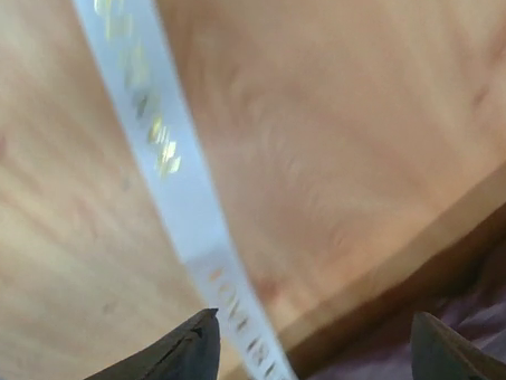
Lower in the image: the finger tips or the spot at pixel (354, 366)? The spot at pixel (354, 366) is lower in the image.
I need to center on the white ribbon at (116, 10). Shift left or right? Left, as far as I can tell.
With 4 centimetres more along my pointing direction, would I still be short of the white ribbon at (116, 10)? Yes.
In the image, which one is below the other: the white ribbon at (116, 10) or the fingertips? In the image, the fingertips are below the white ribbon at (116, 10).
